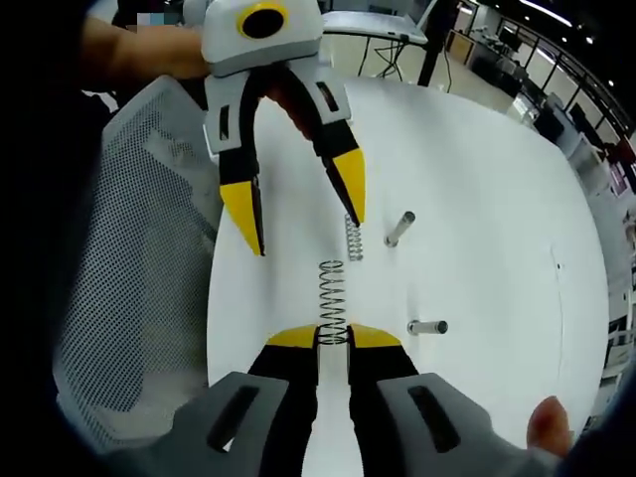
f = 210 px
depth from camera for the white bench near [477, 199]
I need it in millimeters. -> About 261 mm from the camera.
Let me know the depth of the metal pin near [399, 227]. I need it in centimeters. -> The camera is 18.9 cm from the metal pin near [399, 227].
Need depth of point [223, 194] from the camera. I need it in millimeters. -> Point [223, 194] sits about 115 mm away.
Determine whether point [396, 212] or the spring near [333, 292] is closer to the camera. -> Closer: the spring near [333, 292]
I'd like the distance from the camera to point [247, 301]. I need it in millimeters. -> Somewhere near 198 mm.
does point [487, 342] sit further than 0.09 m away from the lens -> Yes.
